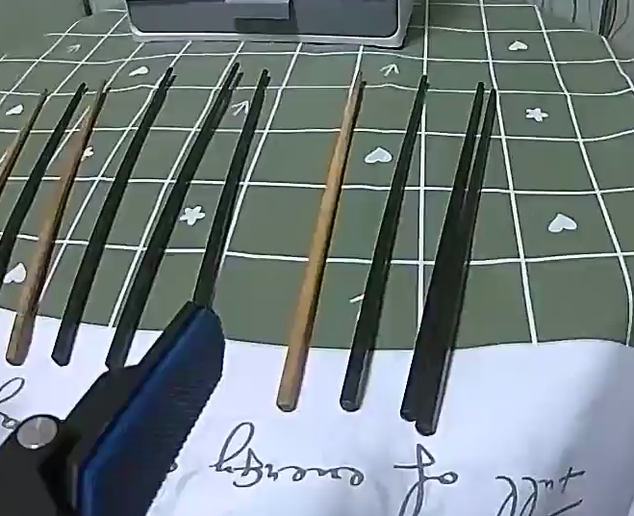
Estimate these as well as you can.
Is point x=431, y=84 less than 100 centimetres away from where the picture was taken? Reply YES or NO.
YES
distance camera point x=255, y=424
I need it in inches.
9.2 inches.
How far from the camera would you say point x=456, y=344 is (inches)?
Its depth is about 9.7 inches.
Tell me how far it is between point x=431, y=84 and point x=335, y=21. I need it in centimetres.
They're about 9.5 centimetres apart.
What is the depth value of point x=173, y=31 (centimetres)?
Approximately 46.1 centimetres.
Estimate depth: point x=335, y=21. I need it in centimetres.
41.7 centimetres or so.
